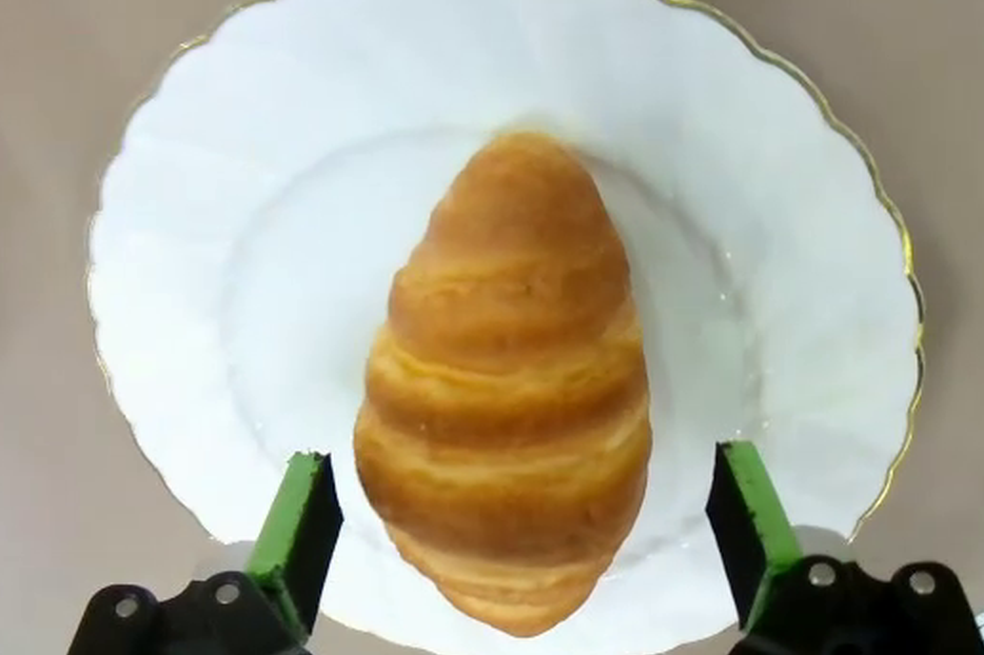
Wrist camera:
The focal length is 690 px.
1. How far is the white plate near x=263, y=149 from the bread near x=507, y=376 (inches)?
2.9 inches
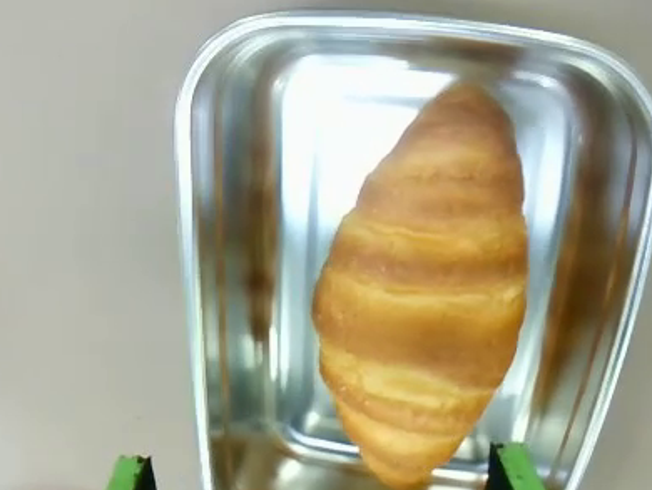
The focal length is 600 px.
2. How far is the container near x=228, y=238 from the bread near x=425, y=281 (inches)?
2.5 inches
